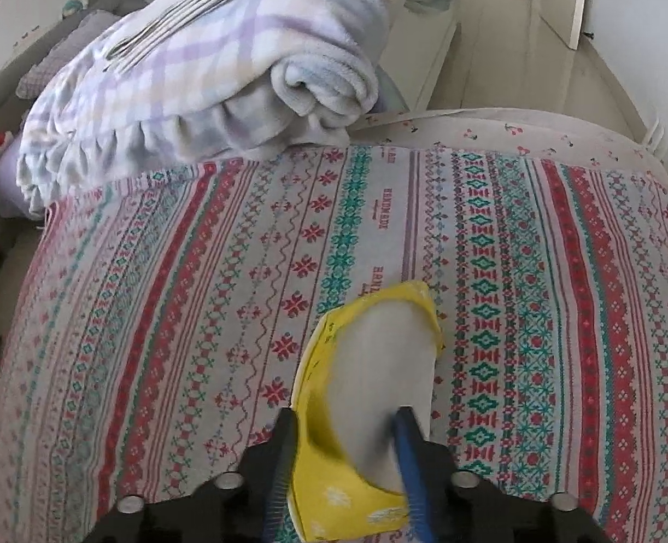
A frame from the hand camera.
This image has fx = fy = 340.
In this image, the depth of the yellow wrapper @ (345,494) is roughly 10 cm.
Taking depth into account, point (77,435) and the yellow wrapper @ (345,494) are 23 cm apart.
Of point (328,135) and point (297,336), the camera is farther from point (328,135).
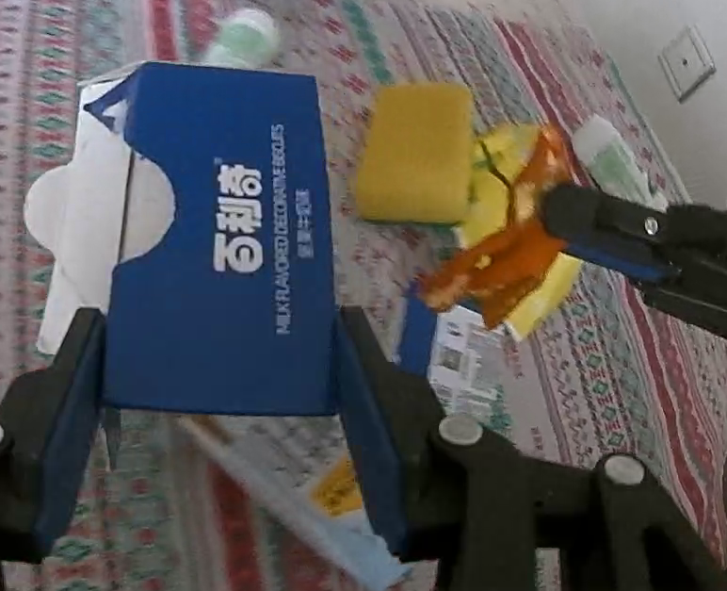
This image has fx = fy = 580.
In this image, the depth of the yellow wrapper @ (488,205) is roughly 32 cm.
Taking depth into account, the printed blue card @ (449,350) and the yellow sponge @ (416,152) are 11 cm apart.
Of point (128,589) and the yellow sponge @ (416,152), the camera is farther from the yellow sponge @ (416,152).
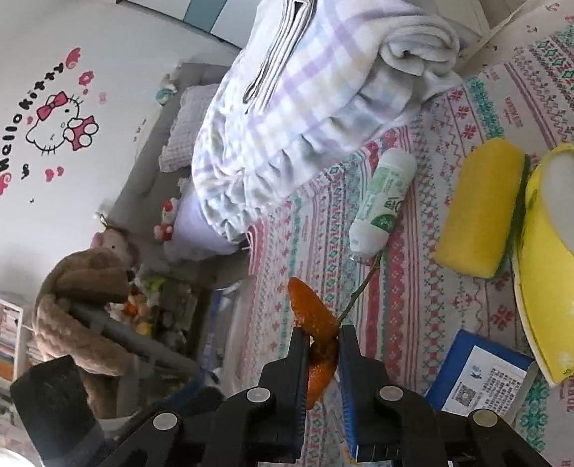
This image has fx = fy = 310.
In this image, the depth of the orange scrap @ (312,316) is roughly 11 cm.
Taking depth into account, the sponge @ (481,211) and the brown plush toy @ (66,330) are 122 cm apart.
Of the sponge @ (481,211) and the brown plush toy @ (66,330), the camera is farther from the brown plush toy.
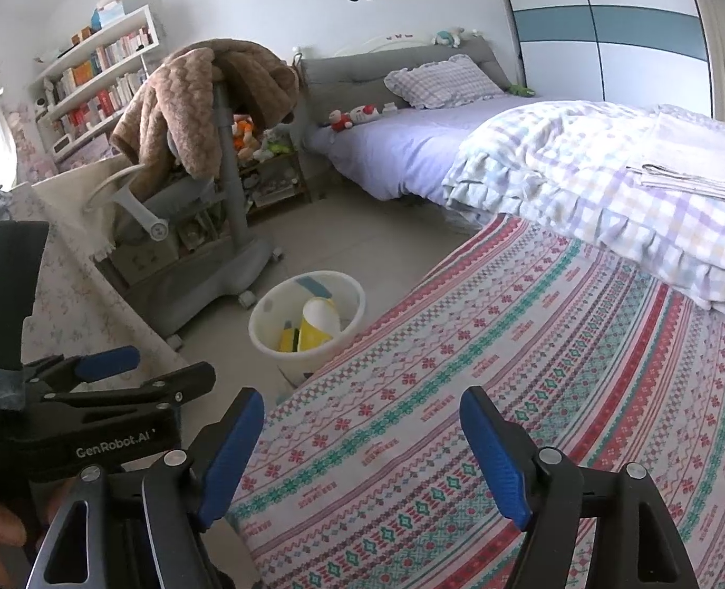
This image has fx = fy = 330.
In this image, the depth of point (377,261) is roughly 113 cm.
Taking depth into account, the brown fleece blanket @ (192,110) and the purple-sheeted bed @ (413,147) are 67 cm apart.
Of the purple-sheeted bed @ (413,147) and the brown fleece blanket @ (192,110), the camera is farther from the purple-sheeted bed.
